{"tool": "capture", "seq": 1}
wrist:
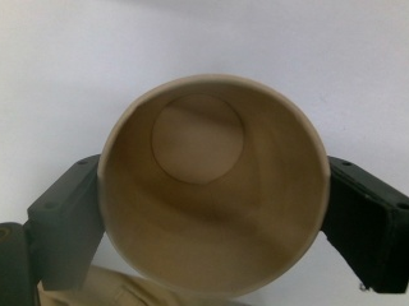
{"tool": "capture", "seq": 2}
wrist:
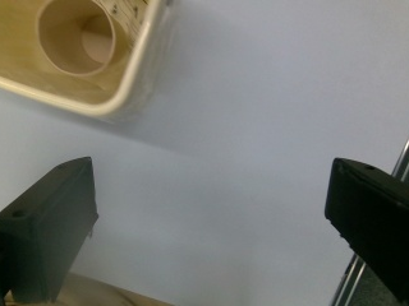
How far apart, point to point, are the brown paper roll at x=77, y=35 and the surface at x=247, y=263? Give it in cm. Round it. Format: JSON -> {"answer_cm": 38}
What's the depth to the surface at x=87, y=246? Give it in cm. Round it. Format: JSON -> {"answer_cm": 38}
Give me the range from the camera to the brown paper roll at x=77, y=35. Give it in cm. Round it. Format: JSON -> {"answer_cm": 31}
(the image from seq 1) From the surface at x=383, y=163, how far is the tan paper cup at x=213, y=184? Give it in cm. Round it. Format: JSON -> {"answer_cm": 14}
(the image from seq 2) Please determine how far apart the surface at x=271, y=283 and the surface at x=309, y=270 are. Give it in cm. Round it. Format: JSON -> {"answer_cm": 6}
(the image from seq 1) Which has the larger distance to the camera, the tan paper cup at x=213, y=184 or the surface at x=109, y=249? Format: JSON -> {"answer": "surface at x=109, y=249"}
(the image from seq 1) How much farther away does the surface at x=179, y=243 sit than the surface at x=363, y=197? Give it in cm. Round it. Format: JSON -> {"answer_cm": 4}
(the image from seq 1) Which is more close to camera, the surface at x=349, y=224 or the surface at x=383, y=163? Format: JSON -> {"answer": "surface at x=349, y=224"}
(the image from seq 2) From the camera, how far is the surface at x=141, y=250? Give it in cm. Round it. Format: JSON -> {"answer_cm": 39}
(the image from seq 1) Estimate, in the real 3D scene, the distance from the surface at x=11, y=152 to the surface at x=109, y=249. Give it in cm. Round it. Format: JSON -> {"answer_cm": 11}
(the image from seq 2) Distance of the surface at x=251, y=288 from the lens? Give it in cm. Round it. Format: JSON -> {"answer_cm": 41}
